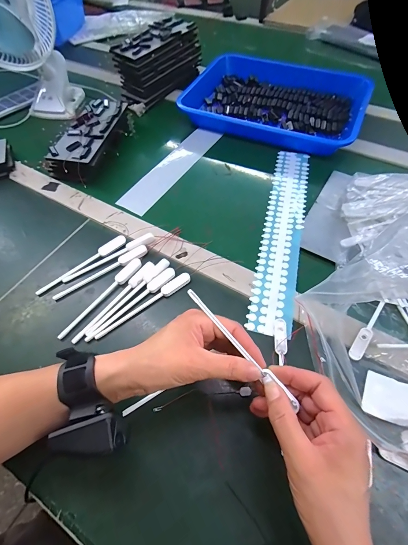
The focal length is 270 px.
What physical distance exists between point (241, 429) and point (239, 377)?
3.63 inches

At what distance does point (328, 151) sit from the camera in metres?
0.52

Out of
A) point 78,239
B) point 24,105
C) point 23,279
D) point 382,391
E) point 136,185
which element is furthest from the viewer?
point 24,105

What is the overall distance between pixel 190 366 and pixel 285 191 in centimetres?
36.7

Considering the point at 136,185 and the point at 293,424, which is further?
the point at 136,185

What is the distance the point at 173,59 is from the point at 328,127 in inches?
14.93

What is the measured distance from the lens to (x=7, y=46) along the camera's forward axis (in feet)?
1.79

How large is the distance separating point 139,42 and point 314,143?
437 millimetres

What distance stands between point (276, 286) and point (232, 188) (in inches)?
8.11

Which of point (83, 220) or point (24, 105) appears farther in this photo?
point (24, 105)

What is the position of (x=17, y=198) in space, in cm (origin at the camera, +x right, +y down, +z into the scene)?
(-33.9, -13.3, 49.5)

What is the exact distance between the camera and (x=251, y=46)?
888 mm

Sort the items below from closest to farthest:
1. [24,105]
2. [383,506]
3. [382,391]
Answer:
[383,506], [382,391], [24,105]

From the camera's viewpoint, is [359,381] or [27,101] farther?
[27,101]

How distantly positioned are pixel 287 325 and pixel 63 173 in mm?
484

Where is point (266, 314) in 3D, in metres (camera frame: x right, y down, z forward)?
(0.082, 0.055, 0.360)

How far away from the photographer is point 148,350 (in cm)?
24.9

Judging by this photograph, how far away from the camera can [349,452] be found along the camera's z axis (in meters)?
0.20

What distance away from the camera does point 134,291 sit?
37.8 cm

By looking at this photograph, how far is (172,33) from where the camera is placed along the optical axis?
60.7 cm

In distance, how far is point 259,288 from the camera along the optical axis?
0.38m

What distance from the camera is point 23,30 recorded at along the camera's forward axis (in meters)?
0.51

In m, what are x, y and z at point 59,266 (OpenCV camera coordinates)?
(-0.226, -0.009, 0.426)
